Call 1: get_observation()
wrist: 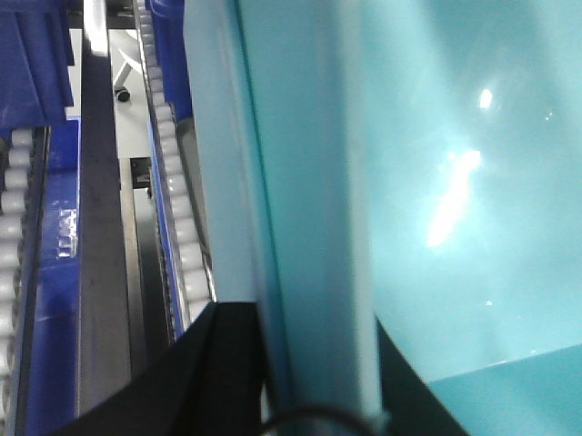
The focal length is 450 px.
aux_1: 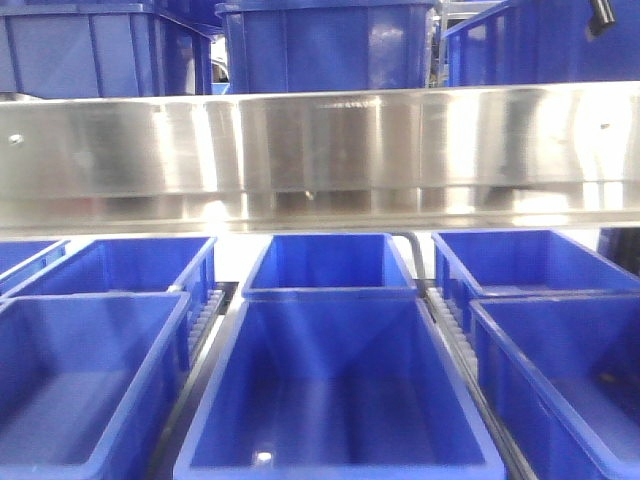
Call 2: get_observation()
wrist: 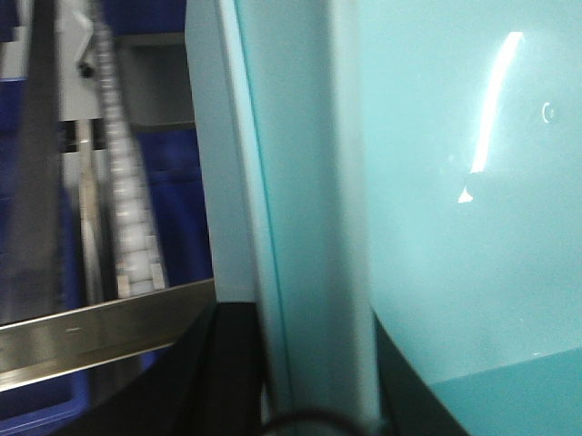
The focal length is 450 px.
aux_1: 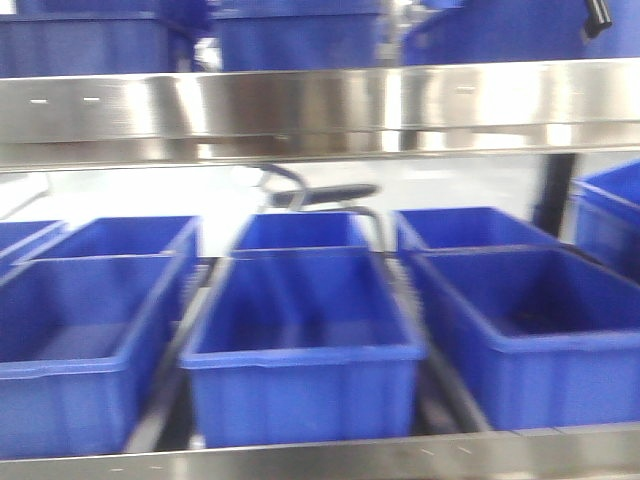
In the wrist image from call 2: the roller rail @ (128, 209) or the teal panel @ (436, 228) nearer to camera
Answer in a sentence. It's the teal panel.
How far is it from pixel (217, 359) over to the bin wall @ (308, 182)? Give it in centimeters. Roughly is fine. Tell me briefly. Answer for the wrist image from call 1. Approximately 4 cm.
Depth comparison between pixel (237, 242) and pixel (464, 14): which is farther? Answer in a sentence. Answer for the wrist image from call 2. I think pixel (464, 14).
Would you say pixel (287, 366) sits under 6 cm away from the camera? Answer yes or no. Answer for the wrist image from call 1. No
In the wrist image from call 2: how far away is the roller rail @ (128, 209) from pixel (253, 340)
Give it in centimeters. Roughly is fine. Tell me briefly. Estimated: 45 cm.
